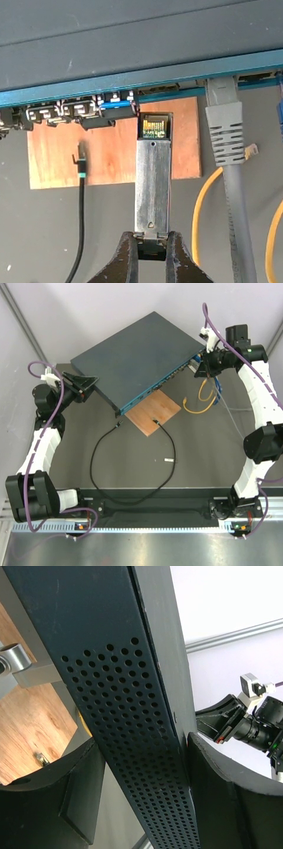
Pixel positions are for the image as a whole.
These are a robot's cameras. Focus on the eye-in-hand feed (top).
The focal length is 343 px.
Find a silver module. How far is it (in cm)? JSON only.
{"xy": [153, 181], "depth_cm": 13.1}
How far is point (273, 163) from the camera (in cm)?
38.6
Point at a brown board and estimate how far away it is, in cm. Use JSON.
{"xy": [113, 159], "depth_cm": 41.8}
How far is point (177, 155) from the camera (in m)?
0.40
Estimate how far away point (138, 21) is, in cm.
11.3
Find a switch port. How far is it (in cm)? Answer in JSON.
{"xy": [44, 115], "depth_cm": 13.2}
